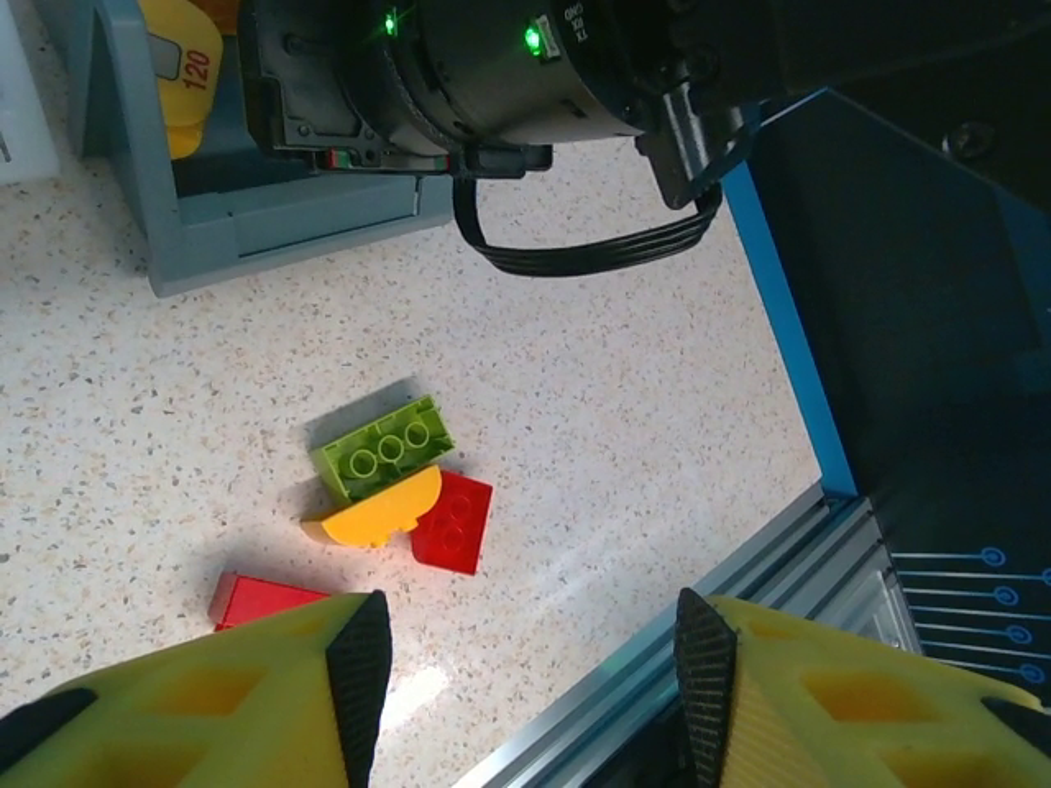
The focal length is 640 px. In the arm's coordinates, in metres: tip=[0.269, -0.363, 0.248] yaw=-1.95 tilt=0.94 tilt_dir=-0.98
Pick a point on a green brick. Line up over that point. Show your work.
Green brick: at (385, 450)
Spot straight below the gripper: (204, 580)
Offset right in the picture ≈ 0.072 m
Offset up in the picture ≈ 0.063 m
Picture right, in the arm's axes = (cos(yaw), sin(yaw)) = (cos(-1.95), sin(-1.95)) = (-0.370, -0.929)
Picture up, in the arm's axes = (-sin(yaw), cos(yaw)) = (0.929, -0.370)
Move = offset right · picture right + offset up · picture up = 0.072 · (-0.370, -0.929) + 0.063 · (0.929, -0.370) = (0.032, -0.090) m
New position = tip + move = (0.269, -0.363) + (0.032, -0.090) = (0.301, -0.453) m
Length of the move = √(0.032² + (-0.090)²) = 0.096 m
Lined up already (within 0.02 m)? 0.096 ≥ 0.02, so no
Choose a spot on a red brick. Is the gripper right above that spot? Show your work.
Red brick: at (452, 522)
Spot straight below the gripper: (204, 580)
Offset right in the picture ≈ 0.108 m
Offset up in the picture ≈ 0.029 m
Picture right, in the arm's axes = (cos(yaw), sin(yaw)) = (cos(-1.95), sin(-1.95)) = (-0.370, -0.929)
Picture up, in the arm's axes = (-sin(yaw), cos(yaw)) = (0.929, -0.370)
Move = offset right · picture right + offset up · picture up = 0.108 · (-0.370, -0.929) + 0.029 · (0.929, -0.370) = (-0.013, -0.111) m
New position = tip + move = (0.269, -0.363) + (-0.013, -0.111) = (0.256, -0.474) m
Length of the move = √((-0.013)² + (-0.111)²) = 0.112 m
Lined up (within 0.02 m)? 0.112 ≥ 0.02, so no
